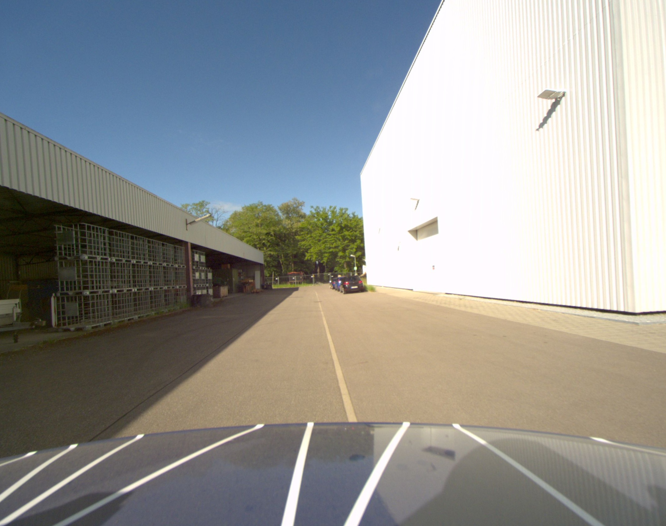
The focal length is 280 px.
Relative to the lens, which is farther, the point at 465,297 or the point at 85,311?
the point at 465,297

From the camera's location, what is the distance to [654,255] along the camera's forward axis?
690 cm

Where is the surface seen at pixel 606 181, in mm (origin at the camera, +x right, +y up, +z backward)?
(6412, 1911, -7428)

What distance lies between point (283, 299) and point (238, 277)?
1470 cm

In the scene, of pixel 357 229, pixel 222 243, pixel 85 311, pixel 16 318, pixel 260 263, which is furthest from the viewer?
pixel 357 229

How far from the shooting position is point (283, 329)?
908cm

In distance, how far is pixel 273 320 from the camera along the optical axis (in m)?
11.0

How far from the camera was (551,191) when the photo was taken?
29.3 feet

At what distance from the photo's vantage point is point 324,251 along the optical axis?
56.3 metres

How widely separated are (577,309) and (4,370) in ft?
44.6

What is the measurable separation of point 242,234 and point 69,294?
46.8m

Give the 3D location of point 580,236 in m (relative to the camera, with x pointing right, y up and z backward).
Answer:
(6.43, 0.66, -8.07)

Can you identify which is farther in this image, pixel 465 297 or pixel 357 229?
pixel 357 229

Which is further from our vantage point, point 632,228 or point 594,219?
point 594,219

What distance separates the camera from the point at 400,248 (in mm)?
23211

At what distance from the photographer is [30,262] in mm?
19982

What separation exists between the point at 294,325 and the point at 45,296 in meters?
8.55

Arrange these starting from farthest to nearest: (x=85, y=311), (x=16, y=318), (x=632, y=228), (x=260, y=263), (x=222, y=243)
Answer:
(x=260, y=263), (x=222, y=243), (x=85, y=311), (x=16, y=318), (x=632, y=228)

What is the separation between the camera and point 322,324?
394 inches

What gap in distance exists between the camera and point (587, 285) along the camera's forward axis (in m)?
7.88

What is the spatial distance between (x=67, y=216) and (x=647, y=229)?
825 inches

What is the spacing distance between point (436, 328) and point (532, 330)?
2077 millimetres

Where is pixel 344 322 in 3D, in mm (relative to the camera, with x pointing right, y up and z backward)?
(338, -2132, -10067)
